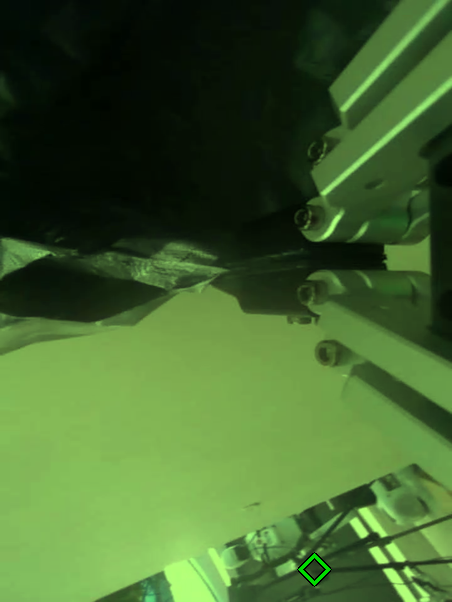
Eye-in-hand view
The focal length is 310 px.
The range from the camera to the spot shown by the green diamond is 1.4 m.
